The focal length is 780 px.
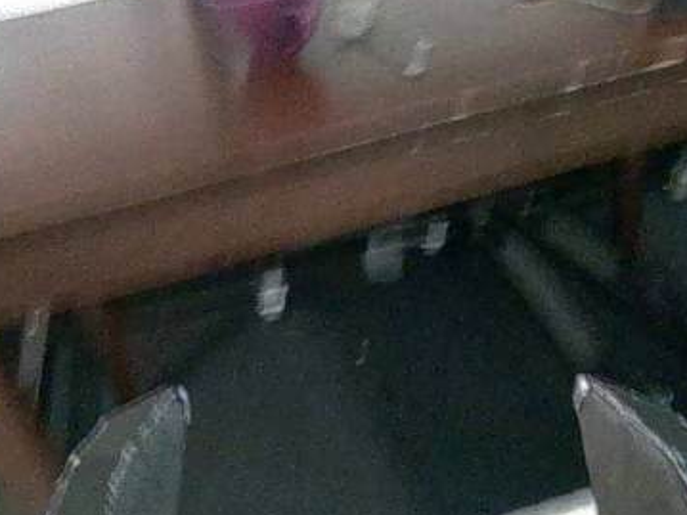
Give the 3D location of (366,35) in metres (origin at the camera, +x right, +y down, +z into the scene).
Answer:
(0.020, -0.199, 0.716)

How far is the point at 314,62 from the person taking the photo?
673 millimetres

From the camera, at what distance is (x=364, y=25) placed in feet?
2.380

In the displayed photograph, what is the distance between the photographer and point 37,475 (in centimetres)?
59.1

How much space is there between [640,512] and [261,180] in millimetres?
458

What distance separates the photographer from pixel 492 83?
0.574m

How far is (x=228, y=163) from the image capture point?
0.527 meters

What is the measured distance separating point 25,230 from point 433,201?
11.16 inches

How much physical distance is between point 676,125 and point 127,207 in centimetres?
40.9

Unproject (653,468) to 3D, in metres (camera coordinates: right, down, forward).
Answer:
(0.035, 0.024, 0.087)

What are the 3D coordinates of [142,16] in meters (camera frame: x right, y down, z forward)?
(-0.235, -0.281, 0.919)

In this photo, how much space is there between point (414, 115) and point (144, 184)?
190 mm

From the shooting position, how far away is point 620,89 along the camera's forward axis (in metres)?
0.574

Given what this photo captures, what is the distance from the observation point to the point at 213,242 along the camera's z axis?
0.543m

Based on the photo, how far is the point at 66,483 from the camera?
8.2 cm

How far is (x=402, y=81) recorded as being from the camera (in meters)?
0.608
